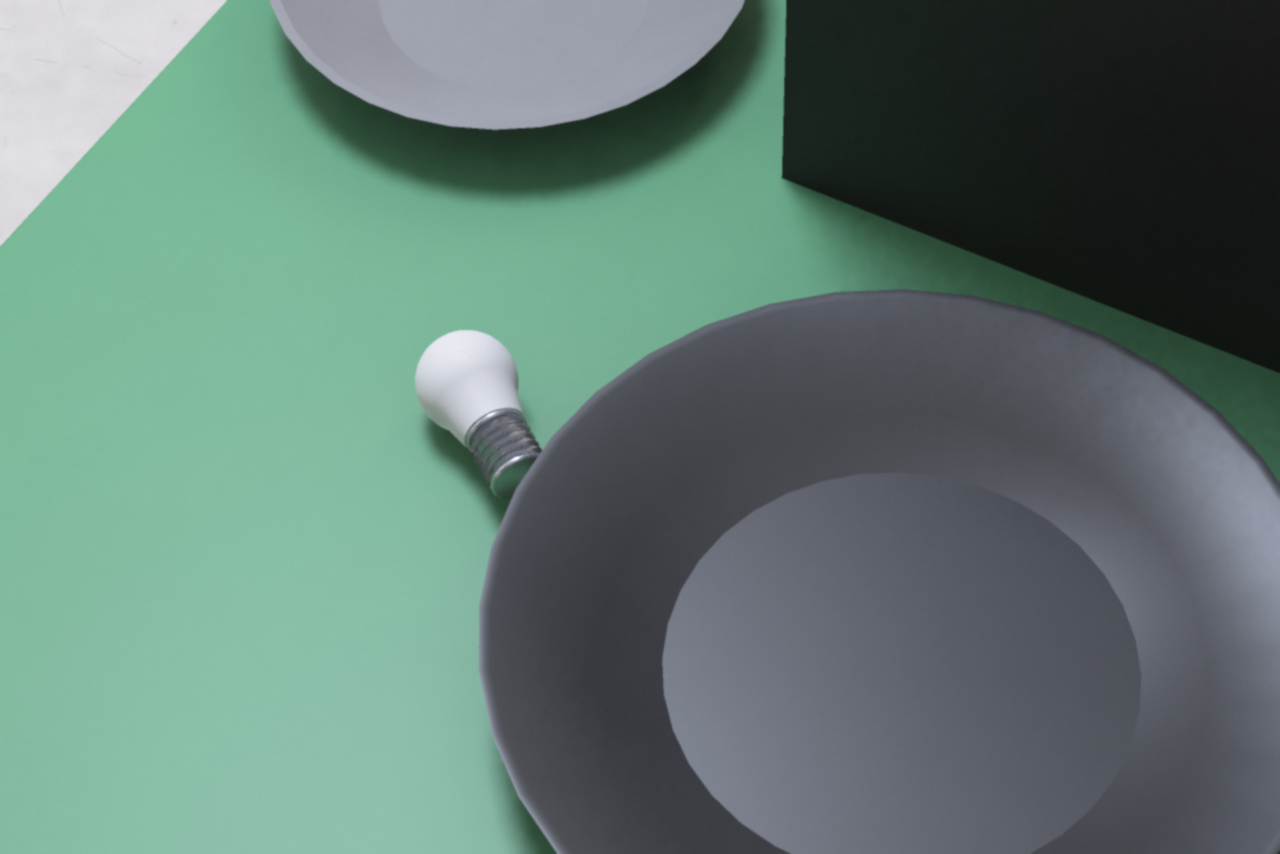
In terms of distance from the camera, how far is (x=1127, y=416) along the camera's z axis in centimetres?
72.6

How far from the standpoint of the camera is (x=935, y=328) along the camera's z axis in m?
0.74

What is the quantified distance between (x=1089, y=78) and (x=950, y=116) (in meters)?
0.05

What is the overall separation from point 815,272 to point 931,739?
15.3 centimetres

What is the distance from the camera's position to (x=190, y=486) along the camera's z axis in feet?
2.44

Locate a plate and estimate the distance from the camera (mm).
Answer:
[891,597], 712 mm

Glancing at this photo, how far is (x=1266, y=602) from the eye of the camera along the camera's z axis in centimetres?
69.1

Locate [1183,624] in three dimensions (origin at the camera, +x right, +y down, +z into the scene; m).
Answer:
(0.135, 0.049, 0.700)

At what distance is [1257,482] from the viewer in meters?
0.71

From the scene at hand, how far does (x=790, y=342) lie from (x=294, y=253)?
14.7 centimetres

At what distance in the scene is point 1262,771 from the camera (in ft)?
2.17

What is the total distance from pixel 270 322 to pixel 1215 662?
0.27 meters

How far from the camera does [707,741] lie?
27.10 inches

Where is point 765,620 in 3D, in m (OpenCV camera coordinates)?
(0.031, 0.049, 0.709)

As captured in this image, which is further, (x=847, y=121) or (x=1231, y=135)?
(x=847, y=121)

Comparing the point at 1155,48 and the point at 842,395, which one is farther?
the point at 842,395

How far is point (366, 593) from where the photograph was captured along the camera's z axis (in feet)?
2.37
